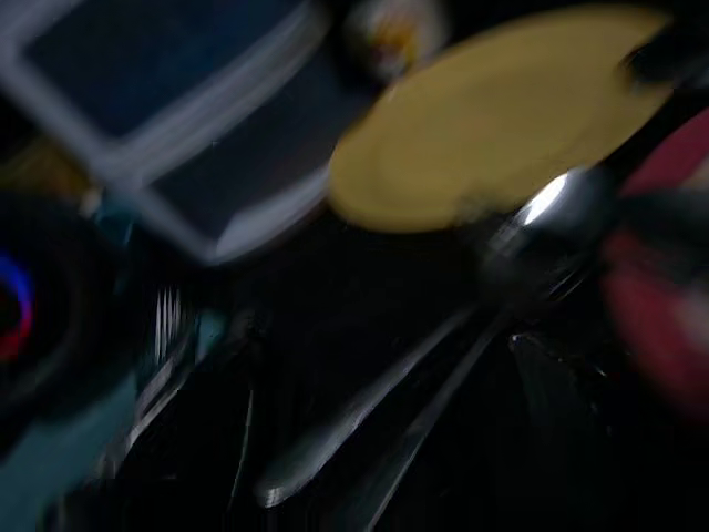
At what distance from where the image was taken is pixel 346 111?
37.2 cm

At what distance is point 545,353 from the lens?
3.74 inches

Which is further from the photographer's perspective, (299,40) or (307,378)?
(299,40)

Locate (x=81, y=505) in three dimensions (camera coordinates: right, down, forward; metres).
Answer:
(-0.038, 0.033, 0.060)

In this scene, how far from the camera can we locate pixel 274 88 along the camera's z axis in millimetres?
328

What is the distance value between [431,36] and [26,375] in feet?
1.327

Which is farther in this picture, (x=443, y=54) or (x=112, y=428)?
(x=443, y=54)

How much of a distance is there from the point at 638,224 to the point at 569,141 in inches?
4.76

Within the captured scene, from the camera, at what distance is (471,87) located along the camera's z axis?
1.155 ft

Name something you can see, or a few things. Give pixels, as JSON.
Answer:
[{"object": "loose cutlery", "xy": [366, 410]}]

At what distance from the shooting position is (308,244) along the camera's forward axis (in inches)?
13.08

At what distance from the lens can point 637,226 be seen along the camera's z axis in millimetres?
159

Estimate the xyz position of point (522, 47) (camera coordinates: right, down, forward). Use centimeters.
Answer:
(12.4, -16.7, 34.0)

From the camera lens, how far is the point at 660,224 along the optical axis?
155 mm

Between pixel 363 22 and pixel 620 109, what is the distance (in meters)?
0.232

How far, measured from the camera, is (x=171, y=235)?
365 mm
